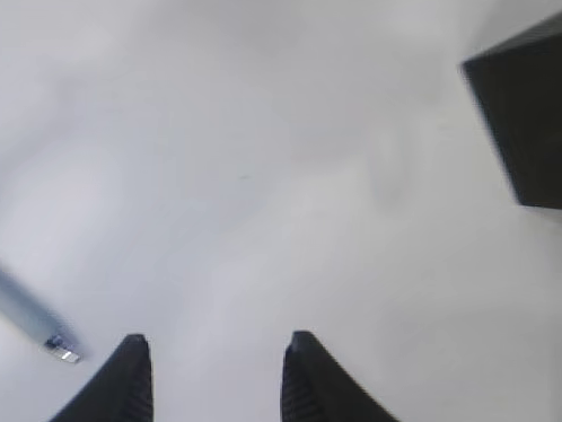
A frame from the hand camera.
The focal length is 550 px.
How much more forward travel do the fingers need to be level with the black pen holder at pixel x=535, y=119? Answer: 11.3 cm.
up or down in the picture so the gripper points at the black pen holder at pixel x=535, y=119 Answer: Up.
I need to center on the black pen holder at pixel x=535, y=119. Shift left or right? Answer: Right.
